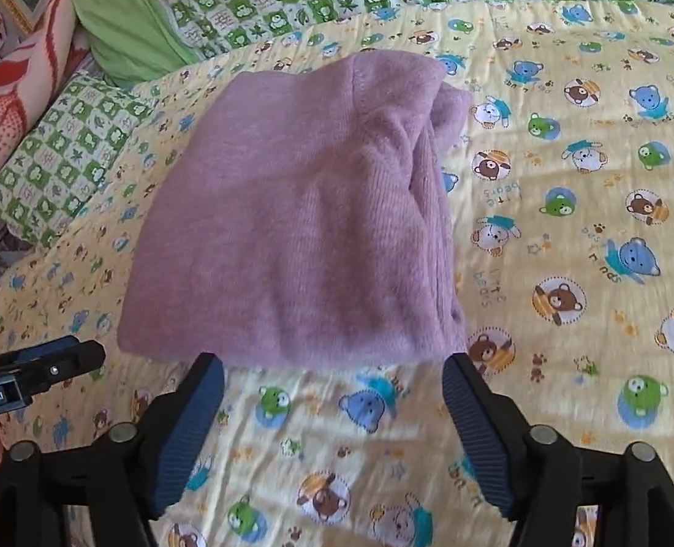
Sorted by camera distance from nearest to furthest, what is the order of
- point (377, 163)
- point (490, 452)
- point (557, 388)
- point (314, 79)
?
point (490, 452) → point (557, 388) → point (377, 163) → point (314, 79)

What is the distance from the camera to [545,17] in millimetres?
284

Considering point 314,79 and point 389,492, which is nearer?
point 389,492

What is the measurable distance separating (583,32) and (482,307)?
1.003ft

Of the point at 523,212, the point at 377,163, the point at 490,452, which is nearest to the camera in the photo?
the point at 490,452

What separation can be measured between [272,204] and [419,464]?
6.24 inches

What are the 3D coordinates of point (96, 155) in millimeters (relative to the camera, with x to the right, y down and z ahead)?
(-409, -197, 526)

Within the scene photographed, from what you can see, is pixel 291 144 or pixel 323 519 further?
pixel 291 144

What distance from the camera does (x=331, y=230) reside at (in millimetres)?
183

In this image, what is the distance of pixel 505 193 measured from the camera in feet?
0.800

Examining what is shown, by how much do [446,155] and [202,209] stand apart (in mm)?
188

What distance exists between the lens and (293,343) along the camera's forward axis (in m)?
0.178

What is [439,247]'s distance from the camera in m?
0.172

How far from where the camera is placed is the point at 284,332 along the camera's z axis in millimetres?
180

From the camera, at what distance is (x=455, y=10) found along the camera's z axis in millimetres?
331

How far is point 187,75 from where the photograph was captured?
0.529 metres

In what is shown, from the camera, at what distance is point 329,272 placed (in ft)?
0.580

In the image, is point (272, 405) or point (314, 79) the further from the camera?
point (314, 79)

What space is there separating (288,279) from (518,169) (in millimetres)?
186

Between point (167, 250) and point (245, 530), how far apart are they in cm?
17.6

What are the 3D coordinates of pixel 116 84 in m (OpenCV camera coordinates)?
(-0.465, -0.393, 0.623)

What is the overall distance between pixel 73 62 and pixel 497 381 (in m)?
0.863

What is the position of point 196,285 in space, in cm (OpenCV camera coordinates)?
(-7.9, 0.7, 20.4)
